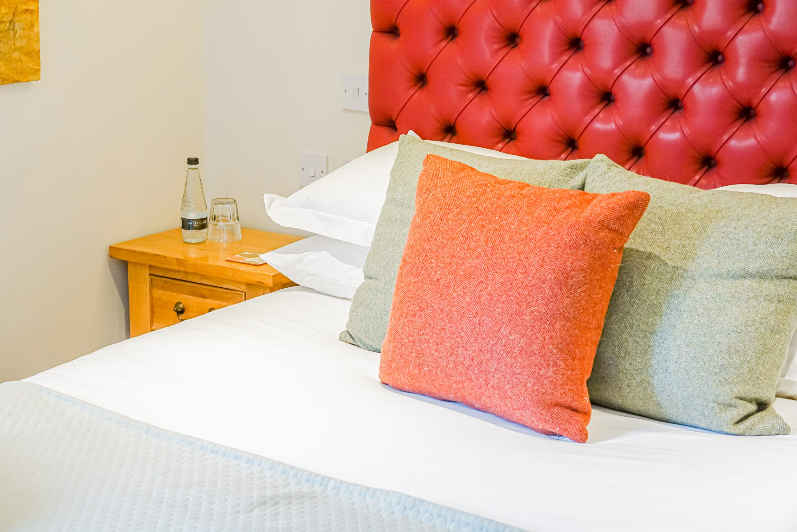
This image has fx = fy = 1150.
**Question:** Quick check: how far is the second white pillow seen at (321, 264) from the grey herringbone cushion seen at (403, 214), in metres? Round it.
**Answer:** Roughly 0.35 m

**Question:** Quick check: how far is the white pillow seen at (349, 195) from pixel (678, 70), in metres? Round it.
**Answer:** Roughly 0.70 m

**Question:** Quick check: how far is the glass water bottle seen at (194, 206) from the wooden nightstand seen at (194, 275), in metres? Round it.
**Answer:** Roughly 0.20 m

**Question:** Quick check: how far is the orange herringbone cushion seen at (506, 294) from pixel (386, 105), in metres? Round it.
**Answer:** Roughly 0.88 m

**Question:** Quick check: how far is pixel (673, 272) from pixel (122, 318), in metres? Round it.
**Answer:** Roughly 1.49 m

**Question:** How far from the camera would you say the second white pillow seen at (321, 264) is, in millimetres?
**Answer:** Roughly 2414 mm

